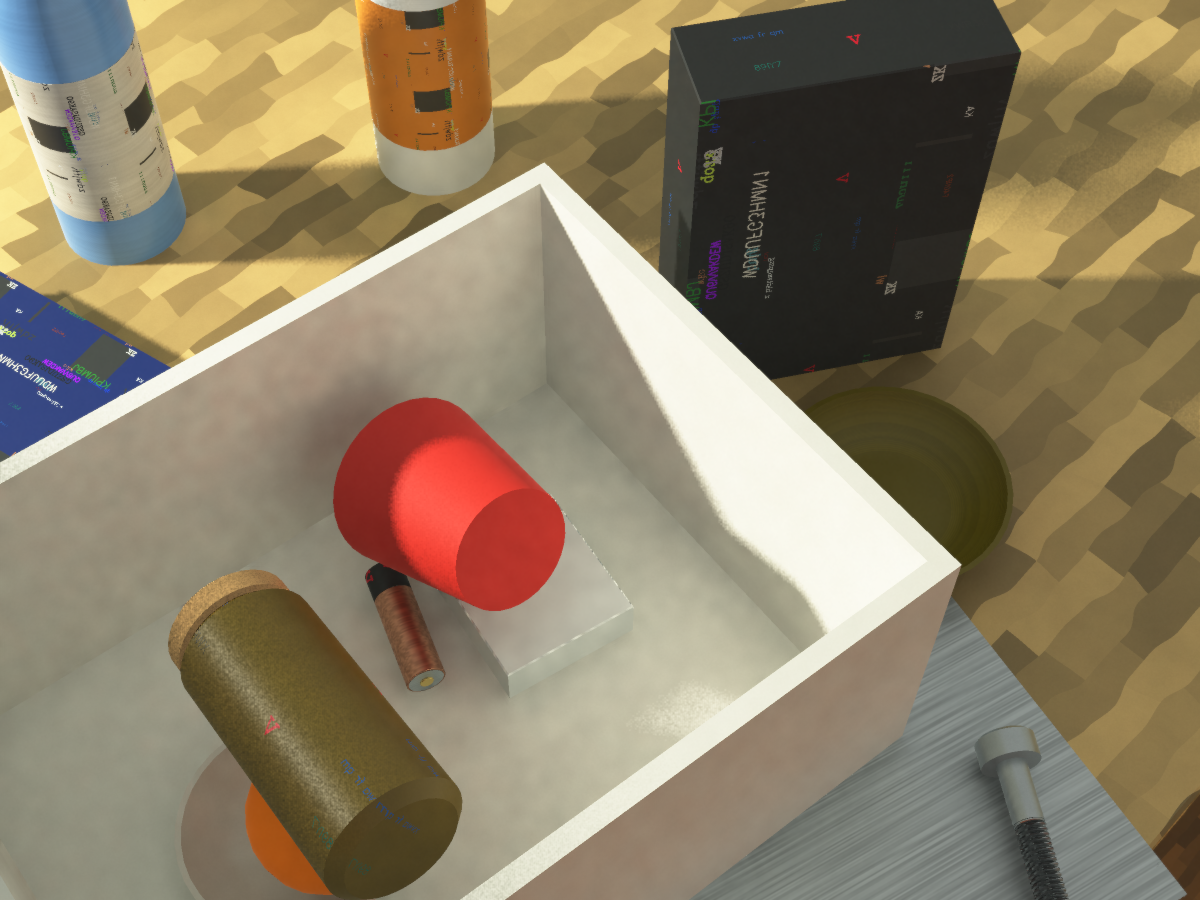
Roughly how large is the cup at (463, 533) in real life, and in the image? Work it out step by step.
Actual span ≈ 11.8 cm
Edge pixels: (359, 432), (529, 597)
Apparent span = √((529 − 359)² + (597 − 432)²) = 237 px
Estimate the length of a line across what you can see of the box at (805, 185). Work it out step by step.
Actual span ≈ 17.0 cm
Edge pixels: (663, 178), (982, 195)
Apparent span = √((982 − 663)² + (195 − 178)²) = 319 px
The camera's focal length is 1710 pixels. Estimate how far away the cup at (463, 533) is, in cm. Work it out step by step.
Distance = focal length × actual span ÷ apparent span = 1710 × 11.8 ÷ 237 = 85.1 cm
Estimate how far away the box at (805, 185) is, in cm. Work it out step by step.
Distance = focal length × actual span ÷ apparent span = 1710 × 17.0 ÷ 319 = 91.1 cm
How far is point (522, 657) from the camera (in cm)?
86.9
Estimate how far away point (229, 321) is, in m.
1.030
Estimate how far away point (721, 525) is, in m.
0.899
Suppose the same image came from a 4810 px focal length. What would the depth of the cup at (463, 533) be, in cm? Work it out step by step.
Distance = focal length × actual span ÷ apparent span = 4810 × 11.8 ÷ 237 = 239.5 cm
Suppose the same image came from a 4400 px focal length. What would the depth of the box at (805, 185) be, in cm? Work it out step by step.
Distance = focal length × actual span ÷ apparent span = 4400 × 17.0 ÷ 319 = 234.5 cm
